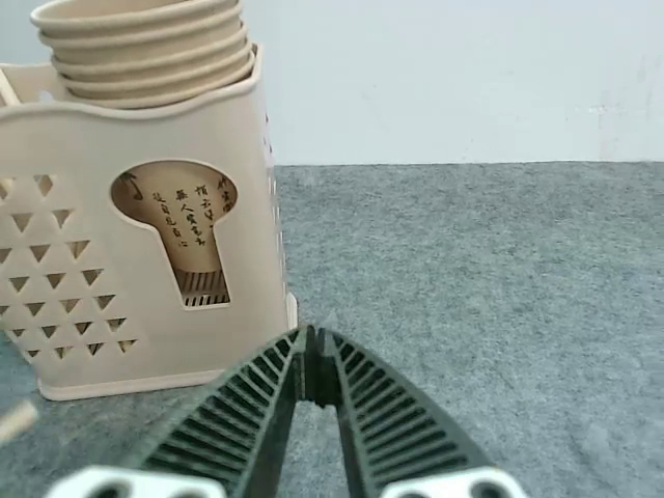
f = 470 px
In camera coordinates, the basket @ [146, 238] has a depth of 19.6cm.
The range from the camera to the white wall @ [467, 74] is 41.1cm.
The photo places point [165, 323] at a depth of 22.8cm.
